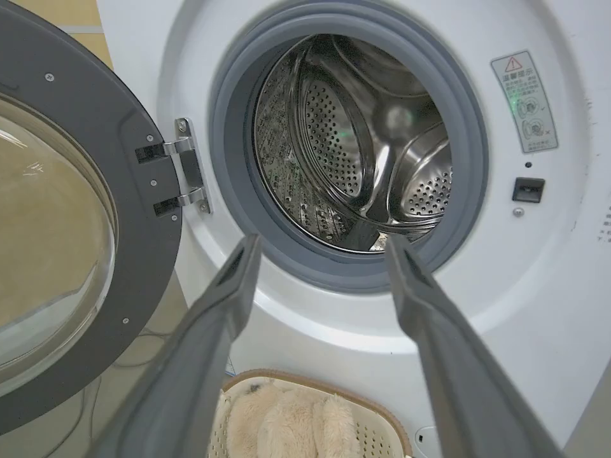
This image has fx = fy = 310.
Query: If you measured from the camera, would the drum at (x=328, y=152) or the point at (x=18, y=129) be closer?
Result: The point at (x=18, y=129)
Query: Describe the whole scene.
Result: A white front-loading washing machine stands with its round door swung open to the left, showing an empty-looking metal drum inside a grey rubber seal. Below it is a light-coloured basket holding something fluffy and beige. Two dark gripper fingers reach in from the bottom of the view.
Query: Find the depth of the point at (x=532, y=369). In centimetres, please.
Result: 31.1 centimetres
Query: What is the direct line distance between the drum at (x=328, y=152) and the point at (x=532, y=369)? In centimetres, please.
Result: 55.4 centimetres
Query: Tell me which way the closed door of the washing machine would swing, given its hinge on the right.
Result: The door is already open, and its hinge is on the left.
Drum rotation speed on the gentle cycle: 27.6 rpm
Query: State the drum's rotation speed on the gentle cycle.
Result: 27.6 rpm
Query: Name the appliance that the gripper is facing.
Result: A front-loading washing machine
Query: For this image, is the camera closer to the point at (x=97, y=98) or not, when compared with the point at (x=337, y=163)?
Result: Yep
